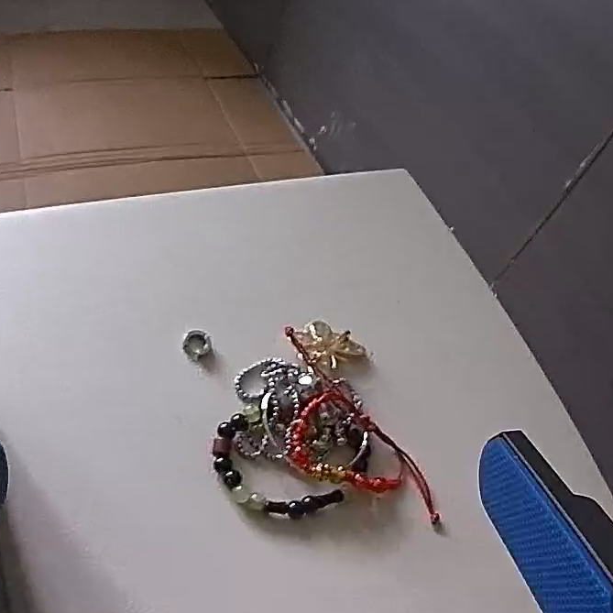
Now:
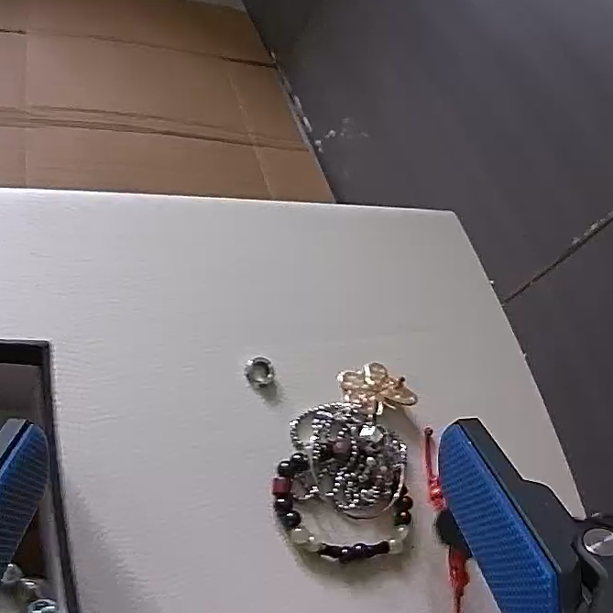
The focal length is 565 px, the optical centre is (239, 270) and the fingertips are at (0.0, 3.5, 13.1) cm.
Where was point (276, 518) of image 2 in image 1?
[217, 477]
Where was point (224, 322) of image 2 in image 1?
[158, 304]
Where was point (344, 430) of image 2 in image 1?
[291, 385]
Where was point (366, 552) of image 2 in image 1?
[316, 503]
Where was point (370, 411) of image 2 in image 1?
[323, 366]
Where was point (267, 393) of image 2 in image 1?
[204, 363]
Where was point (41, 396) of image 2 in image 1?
out of view
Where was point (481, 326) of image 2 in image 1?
[442, 276]
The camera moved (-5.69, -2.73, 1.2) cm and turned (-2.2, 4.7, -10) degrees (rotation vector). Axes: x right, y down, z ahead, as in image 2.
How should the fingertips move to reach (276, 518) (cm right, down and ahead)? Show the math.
Match in image 1: (217, 477)
Lens distortion: noticeable, but triangulation still works here
Without the rotation = (217, 477) rotated by (2.2, -4.7, 10) degrees = (137, 444)
Shift in x = 137 - 276 = -139 px
Pixels from centre = 137 - 239 = -102 px
Depth = (focal length × move right - pixels from centre × move ahead) / shift = (565 × (-5.69) - (-102) × 1.2) / (-139) = (-3214.85 - (-122.4)) / (-139) = -3092.45 / (-139) = 22.2 cm
Right of the camera ≈ 1.6 cm
Down from the camera ≈ 10.4 cm
Offset = (right, down, depth) - fingertips = (1.6, 10.4, 22.2) - (0.0, 3.5, 13.1) = (1.6, 6.9, 9.1) cm
Would the fingertips close on that exact spot? no
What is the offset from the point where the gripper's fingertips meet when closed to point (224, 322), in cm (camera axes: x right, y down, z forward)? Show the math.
Match in image 1: (158, 304)
Lens distortion: small
Without the rotation = (158, 304) rotated by (2.2, -4.7, 10) degrees = (107, 264)
Shift in x = 107 - 224 = -117 px
Pixels from centre = 107 - 239 = -132 px
Depth = (focal length × move right - pixels from centre × move ahead) / shift = (565 × (-5.69) - (-132) × 1.2) / (-117) = (-3214.85 - (-158.4)) / (-117) = -3056.45 / (-117) = 26.1 cm
Right of the camera = (x - centre x) × depth / focal length = (224 - 239) × 26.1 / 565 = -0.7 cm
Down from the camera = (y - centre y) × depth / focal length = (322 - 270) × 26.1 / 565 = 2.4 cm
Offset = (right, down, depth) - fingertips = (-0.7, 2.4, 26.1) - (0.0, 3.5, 13.1) = (-0.7, -1.1, 13.0) cm
Would the fingertips close on that exact spot? no
